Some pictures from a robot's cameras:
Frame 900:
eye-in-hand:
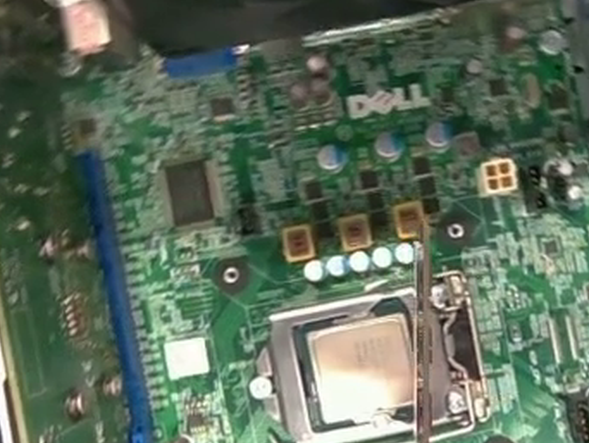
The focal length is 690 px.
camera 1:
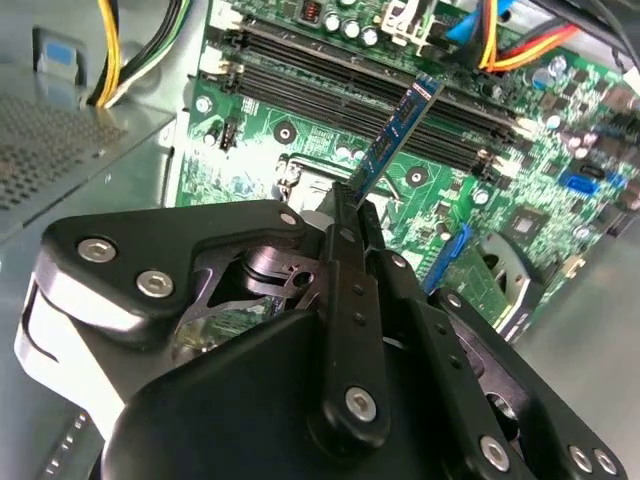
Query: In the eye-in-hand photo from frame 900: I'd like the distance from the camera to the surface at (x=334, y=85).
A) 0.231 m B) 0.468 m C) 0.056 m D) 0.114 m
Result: A
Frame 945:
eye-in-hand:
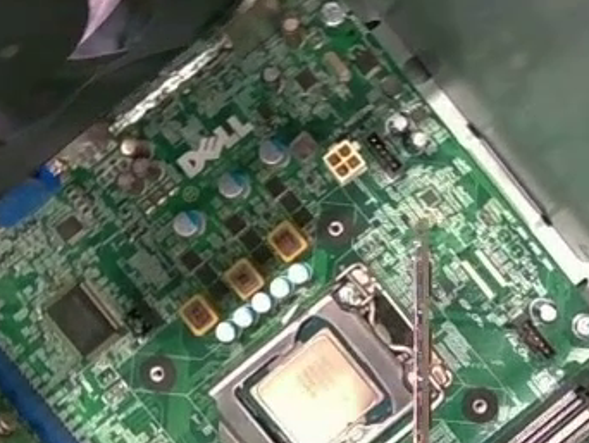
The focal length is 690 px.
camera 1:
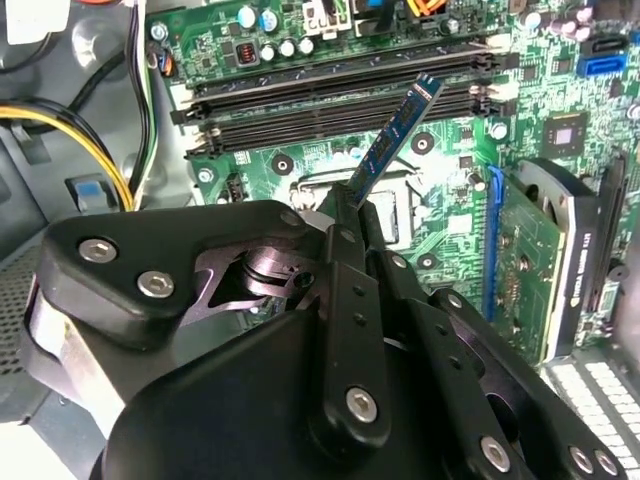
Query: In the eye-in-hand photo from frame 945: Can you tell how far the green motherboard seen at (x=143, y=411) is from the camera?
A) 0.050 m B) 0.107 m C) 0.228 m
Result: C
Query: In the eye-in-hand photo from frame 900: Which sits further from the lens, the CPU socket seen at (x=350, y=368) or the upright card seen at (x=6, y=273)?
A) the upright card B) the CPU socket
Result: B
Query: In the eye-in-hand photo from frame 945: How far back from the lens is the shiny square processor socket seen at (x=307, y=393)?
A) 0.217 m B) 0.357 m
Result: A
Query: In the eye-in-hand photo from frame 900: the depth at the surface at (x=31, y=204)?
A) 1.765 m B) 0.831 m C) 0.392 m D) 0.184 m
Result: D
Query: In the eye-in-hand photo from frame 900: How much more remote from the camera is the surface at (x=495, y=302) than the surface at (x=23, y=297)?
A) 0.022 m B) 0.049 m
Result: B
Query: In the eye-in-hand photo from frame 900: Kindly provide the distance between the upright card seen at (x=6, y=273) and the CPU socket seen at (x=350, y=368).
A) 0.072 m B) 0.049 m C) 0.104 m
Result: C
